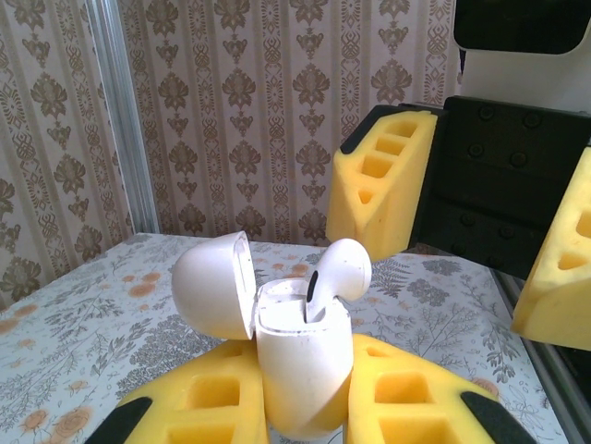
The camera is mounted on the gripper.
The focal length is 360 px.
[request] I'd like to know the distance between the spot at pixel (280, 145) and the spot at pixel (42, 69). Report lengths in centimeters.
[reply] Close to 41.7 cm.
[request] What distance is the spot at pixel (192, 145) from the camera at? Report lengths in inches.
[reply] The spot at pixel (192, 145) sits about 29.6 in away.
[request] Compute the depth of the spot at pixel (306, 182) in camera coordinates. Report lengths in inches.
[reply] The depth is 28.2 in.
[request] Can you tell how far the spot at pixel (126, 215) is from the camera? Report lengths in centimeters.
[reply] Depth: 79.6 cm.
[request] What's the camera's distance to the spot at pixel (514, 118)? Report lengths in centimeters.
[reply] It's roughly 13.3 cm from the lens.
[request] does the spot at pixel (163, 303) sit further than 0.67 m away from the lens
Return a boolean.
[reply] False
